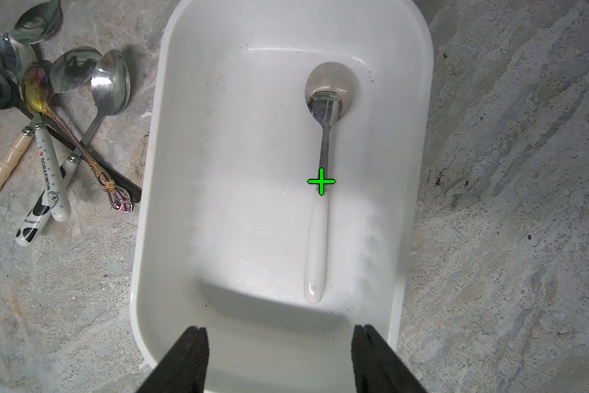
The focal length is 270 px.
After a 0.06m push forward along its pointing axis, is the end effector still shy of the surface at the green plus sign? yes
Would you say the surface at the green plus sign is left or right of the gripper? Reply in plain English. Should be right.
